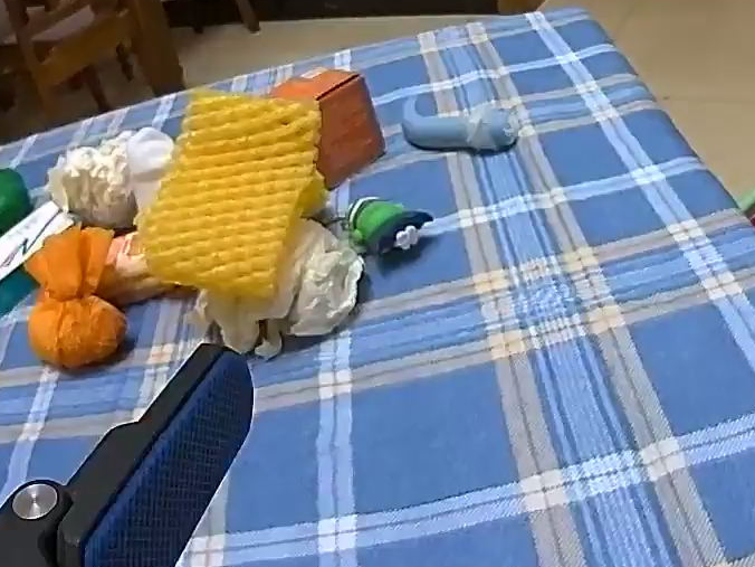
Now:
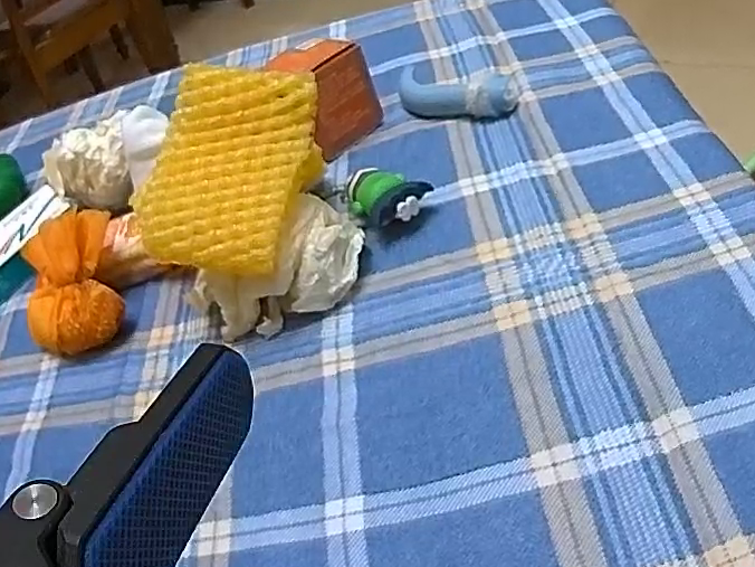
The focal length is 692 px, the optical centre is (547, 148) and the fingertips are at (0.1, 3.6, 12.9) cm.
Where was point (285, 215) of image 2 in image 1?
[286, 240]
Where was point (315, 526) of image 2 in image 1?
[307, 543]
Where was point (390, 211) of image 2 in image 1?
[389, 240]
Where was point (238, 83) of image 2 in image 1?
[243, 109]
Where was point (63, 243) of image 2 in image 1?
[66, 258]
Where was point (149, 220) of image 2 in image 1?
[153, 240]
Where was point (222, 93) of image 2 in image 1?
[227, 118]
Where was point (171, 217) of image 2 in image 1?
[175, 238]
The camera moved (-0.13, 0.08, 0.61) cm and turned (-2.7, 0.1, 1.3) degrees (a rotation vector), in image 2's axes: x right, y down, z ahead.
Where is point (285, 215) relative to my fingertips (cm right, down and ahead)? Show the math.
Match in image 1: (286, 240)
Lens distortion: too large to triangulate
Estimated depth ≈ 24.6 cm
Right of the camera ≈ -9.9 cm
Down from the camera ≈ 2.5 cm
From the fingertips = (right, down, depth) − fingertips = (-9.9, 2.5, 24.6) − (0.1, 3.6, 12.9) = (-10.0, -1.1, 11.7) cm
Between the fingers? no
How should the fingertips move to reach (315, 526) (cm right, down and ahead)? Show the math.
Match in image 1: (307, 543)
Lens distortion: too large to triangulate
Estimated depth ≈ 18.2 cm
Right of the camera ≈ -7.2 cm
Down from the camera ≈ 11.6 cm
From the fingertips = (right, down, depth) − fingertips = (-7.2, 11.6, 18.2) − (0.1, 3.6, 12.9) = (-7.3, 8.0, 5.3) cm
Between the fingers? no
